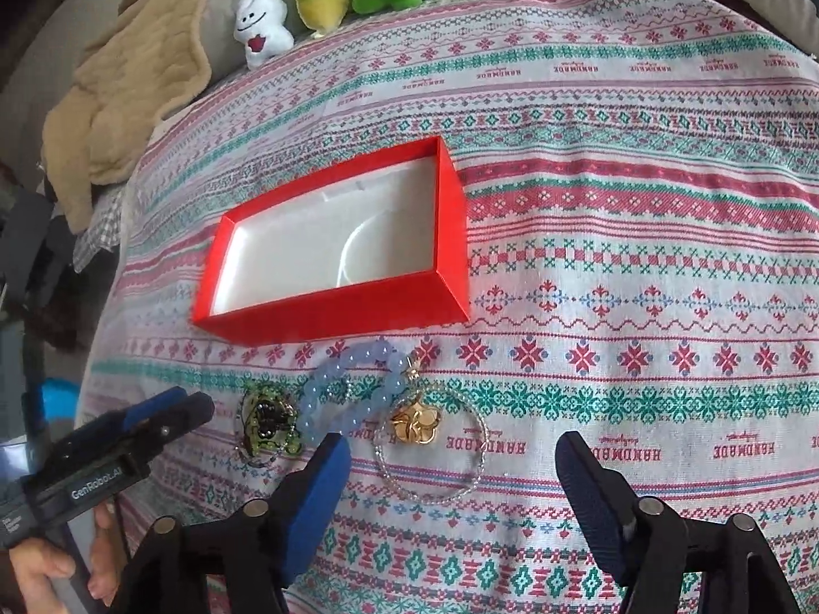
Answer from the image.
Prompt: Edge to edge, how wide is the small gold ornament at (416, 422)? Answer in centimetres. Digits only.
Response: 2.6

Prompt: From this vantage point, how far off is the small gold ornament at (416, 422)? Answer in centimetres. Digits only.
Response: 18.1

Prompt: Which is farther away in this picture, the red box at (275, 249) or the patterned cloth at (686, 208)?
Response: red box

